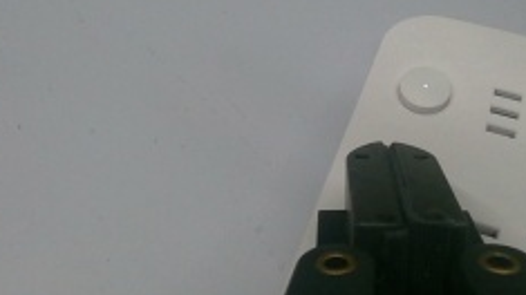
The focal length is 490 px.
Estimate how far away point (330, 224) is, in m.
0.087
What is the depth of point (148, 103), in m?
0.171
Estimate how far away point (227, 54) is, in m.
0.183
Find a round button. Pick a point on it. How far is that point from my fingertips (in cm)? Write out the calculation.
Where the fingertips would meet: at (371, 182), depth ≈ 11.2 cm
Round button: at (424, 88), depth ≈ 13.2 cm
Forward = object depth − fingertip depth = 13.2 − 11.2 = 2.0 cm
Right of the fingertips ≈ 1.6 cm
Down from the fingertips ≈ -2.4 cm
Distance = √(forward² + right² + down²) = √(2.0² + 1.6² + (-2.4)²) = 3.5 cm
